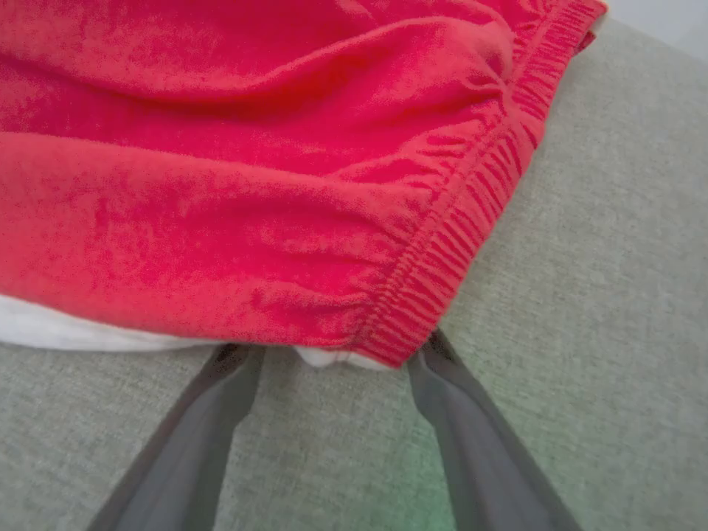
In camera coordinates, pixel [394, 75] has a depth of 3.9 inches.
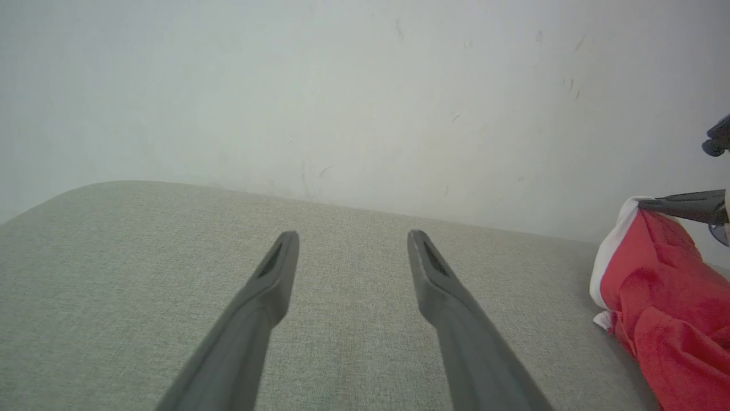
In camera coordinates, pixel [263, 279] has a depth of 3.1 inches.
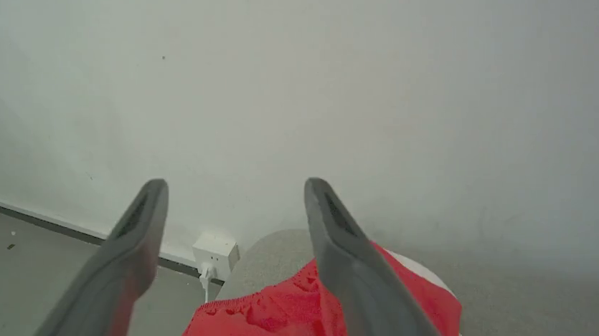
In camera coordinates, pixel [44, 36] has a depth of 23.6 inches.
